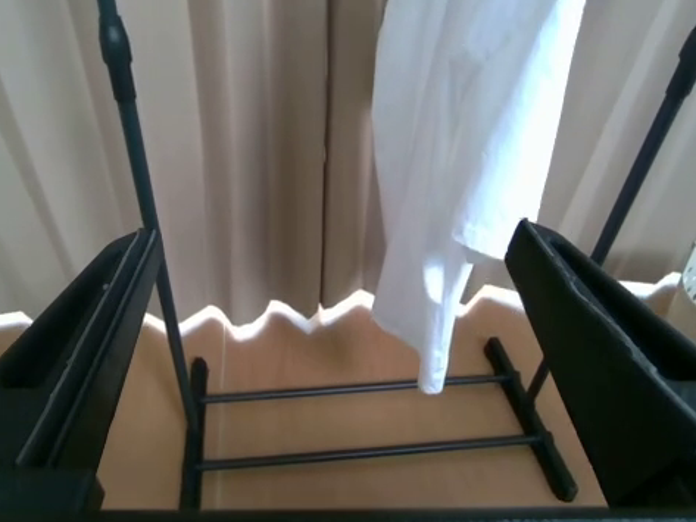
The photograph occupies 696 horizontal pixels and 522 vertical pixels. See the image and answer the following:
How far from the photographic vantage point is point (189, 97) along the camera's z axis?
0.925m

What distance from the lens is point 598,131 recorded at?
112.1 cm

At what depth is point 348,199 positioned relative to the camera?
112.2cm

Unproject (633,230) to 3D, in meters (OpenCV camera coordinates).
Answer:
(0.742, -0.081, 1.342)

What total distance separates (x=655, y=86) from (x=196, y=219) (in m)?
1.041

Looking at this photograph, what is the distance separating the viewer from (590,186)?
1.220 meters

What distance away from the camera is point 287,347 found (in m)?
1.228

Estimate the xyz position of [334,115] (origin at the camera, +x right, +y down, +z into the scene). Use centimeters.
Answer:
(-3.1, -30.2, 99.7)

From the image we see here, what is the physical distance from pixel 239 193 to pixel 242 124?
6.29 inches

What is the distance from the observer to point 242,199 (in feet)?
3.527

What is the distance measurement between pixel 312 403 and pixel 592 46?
3.123 ft

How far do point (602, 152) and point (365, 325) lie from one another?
69.6 cm

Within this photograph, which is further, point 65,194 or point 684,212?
point 684,212

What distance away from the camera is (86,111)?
90.4cm

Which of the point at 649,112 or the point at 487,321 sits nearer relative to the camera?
the point at 649,112

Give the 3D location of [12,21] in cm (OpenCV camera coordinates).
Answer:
(-59.2, -42.5, 78.6)

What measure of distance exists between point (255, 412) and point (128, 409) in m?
0.295

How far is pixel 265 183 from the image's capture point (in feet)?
3.527

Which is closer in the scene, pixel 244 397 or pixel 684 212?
pixel 244 397

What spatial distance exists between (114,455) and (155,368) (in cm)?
23.6

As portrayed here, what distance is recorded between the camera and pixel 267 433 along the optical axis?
1.041 m
